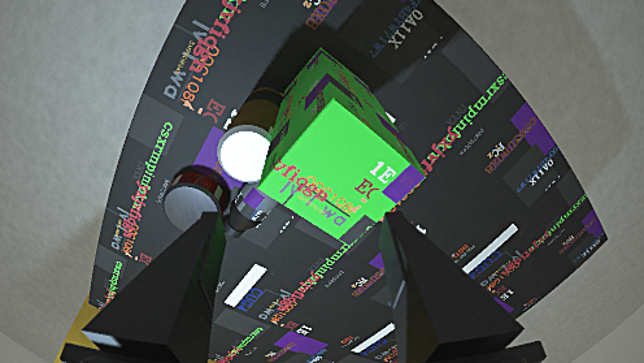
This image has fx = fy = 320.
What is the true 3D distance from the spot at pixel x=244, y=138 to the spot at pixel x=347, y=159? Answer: 11.2 cm
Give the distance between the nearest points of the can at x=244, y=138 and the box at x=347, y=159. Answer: 0.4 cm
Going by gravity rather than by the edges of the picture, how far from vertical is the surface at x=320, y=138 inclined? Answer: 90 degrees
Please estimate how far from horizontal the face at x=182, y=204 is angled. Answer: 0 degrees
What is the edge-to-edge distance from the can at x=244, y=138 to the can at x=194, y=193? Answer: 9.7 cm
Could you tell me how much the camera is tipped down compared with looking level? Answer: 60 degrees
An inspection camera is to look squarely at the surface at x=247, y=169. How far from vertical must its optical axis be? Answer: 0 degrees
